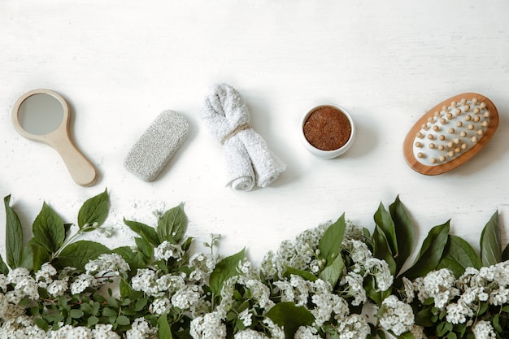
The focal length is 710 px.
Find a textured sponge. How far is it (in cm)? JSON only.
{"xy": [157, 145], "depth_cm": 89.1}
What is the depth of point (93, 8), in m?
0.94
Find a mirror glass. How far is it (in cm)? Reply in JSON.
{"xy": [40, 114], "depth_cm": 90.5}
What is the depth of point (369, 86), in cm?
91.3
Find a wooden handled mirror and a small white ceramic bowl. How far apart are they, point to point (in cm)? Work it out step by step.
Wooden handled mirror: at (52, 130), depth ≈ 89.7 cm
Small white ceramic bowl: at (322, 151), depth ≈ 86.8 cm
Gap in the image plane ≈ 33.9 cm
Depth gap = 89.7 - 86.8 = 2.9 cm
Total distance = sqrt(gap in the image plane^2 + depth gap^2) = sqrt(33.9^2 + 2.9^2) = 34.0 cm
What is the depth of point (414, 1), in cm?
92.9
